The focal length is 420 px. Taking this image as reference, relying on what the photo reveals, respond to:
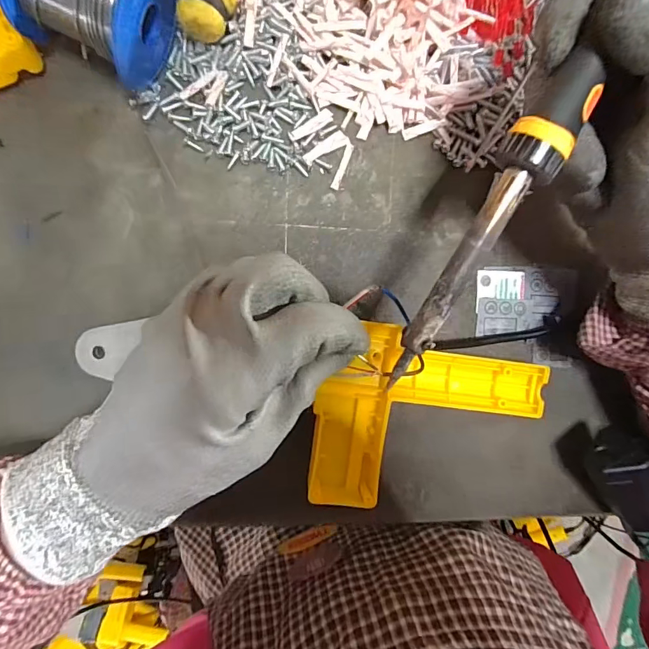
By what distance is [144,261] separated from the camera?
10.40 inches

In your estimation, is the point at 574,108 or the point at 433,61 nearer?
the point at 574,108

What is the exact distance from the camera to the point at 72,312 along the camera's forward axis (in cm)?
26.1

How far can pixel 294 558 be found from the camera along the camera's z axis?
1.016 feet

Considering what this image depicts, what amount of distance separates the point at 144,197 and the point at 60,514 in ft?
0.594

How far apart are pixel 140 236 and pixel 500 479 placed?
294 mm

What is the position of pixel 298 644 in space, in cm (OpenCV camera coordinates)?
(-1.5, 17.7, 23.2)

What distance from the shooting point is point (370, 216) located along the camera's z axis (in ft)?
0.902

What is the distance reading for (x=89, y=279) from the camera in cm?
26.1

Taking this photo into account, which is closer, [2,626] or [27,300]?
[2,626]

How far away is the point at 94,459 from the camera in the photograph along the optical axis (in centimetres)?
17.7

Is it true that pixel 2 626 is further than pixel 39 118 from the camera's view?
No

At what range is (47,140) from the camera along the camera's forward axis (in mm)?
252

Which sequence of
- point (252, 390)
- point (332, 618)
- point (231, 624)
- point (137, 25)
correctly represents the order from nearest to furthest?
point (252, 390) < point (137, 25) < point (332, 618) < point (231, 624)

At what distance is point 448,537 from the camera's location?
0.893ft

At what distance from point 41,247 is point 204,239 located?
9.7 cm

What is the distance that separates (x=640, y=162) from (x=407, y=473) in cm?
21.9

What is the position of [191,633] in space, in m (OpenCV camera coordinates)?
(-0.103, 0.238, 0.323)

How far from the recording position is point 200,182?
0.861 ft

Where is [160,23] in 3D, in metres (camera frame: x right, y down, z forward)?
(-0.090, -0.166, 0.231)

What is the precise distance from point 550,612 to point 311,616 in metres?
0.147

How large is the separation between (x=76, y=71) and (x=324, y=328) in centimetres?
23.0

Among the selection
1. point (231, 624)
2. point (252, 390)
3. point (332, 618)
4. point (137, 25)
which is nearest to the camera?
point (252, 390)
